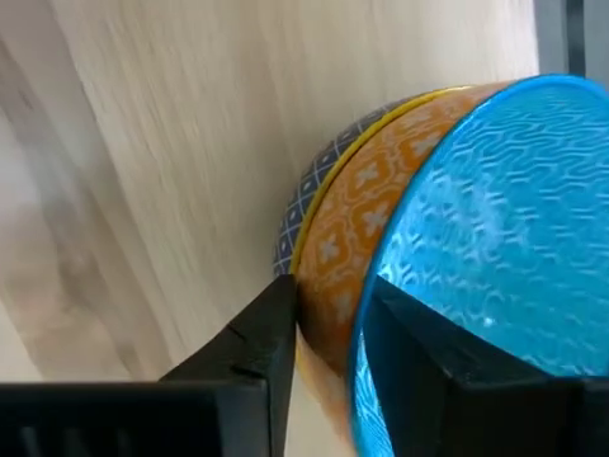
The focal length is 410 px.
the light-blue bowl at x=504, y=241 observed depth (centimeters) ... 15.6
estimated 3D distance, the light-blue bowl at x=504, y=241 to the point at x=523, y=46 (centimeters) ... 10.1
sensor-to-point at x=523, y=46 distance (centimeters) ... 19.2
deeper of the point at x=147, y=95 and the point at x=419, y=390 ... point at x=147, y=95
